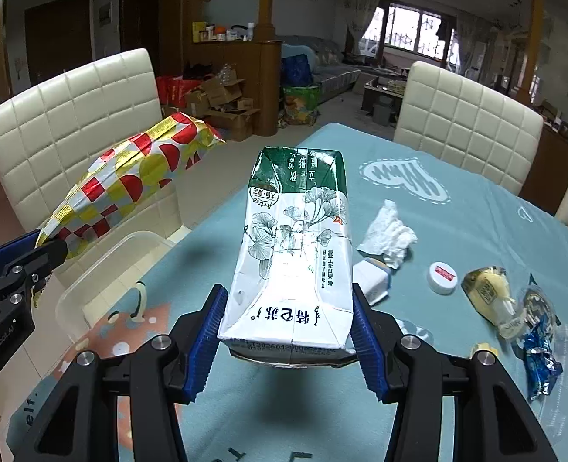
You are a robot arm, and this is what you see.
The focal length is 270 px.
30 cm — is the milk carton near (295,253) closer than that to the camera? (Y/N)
Y

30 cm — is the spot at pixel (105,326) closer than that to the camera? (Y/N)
Y

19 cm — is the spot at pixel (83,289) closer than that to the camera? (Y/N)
N

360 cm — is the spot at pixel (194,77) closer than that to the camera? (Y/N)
Y

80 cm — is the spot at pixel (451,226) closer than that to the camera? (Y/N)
Y

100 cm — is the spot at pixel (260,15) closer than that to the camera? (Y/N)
N

